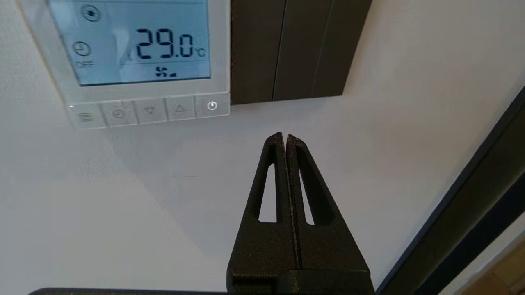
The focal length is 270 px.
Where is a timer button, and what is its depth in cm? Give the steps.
Location: (212, 105)
Opposite edges: (195, 107), (230, 104)
Size in the image = √((230 − 195)² + (107 − 104)²) = 35 px
Real size ≈ 2.1 cm
Distance = focal length × real size ÷ size in the image = 270 × 2.1 ÷ 35 = 16.2 cm
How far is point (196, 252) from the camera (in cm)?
26.8
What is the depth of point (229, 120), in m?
0.192
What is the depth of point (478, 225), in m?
0.477
